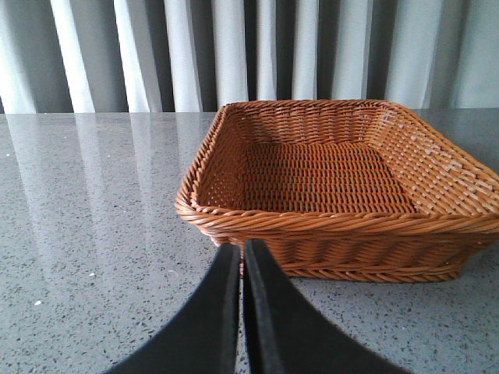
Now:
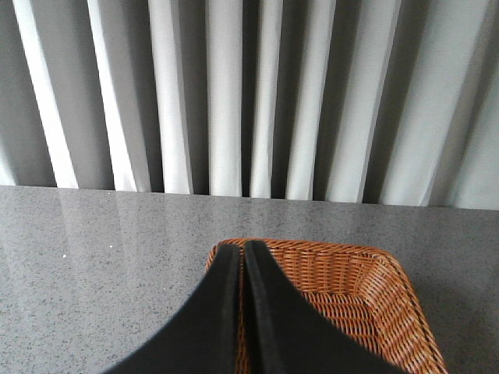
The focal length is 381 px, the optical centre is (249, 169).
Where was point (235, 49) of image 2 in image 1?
out of view
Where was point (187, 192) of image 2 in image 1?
[197, 109]
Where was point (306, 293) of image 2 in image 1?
[314, 144]
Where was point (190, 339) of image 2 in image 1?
on the gripper
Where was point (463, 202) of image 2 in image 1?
[464, 104]
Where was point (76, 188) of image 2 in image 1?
[92, 112]
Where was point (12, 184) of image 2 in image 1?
[33, 112]
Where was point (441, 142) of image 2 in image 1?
[435, 34]
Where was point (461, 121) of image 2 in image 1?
[453, 16]
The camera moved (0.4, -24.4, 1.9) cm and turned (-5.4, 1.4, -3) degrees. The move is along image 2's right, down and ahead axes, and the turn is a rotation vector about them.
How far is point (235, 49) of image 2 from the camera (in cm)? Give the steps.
In image 1: out of view, so can't triangulate
Depth ≈ 61.7 cm
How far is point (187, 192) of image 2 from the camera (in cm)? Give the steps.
In image 1: (197, 109)
Lens distortion: small
Without the rotation = (197, 109) rotated by (5.4, -1.4, 3) degrees = (191, 68)
Parallax in y = 68 - 192 = -124 px
Pixels from centre = 68 - 169 = -101 px
Depth = (focal length * move down - pixels from centre * move ahead) / parallax = (381 * (-24.4) - (-101) * 1.9) / (-124) = (-9296.4 - (-191.9)) / (-124) = -9104.5 / (-124) = 73.4 cm
